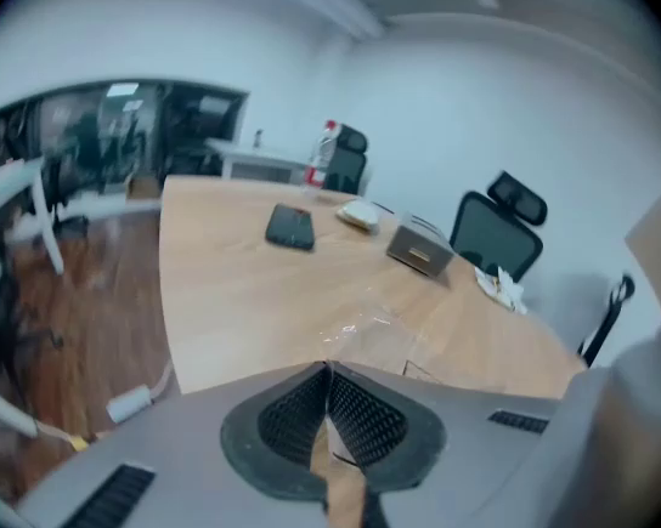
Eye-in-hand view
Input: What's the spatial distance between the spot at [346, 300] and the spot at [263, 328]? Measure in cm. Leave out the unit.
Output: 10
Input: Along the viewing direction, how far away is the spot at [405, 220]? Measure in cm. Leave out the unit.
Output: 38
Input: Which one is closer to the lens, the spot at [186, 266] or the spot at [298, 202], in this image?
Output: spot at [186, 266]
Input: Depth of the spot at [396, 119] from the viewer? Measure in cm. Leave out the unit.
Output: 136
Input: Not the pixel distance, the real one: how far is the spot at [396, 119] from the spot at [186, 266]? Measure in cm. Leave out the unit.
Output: 190
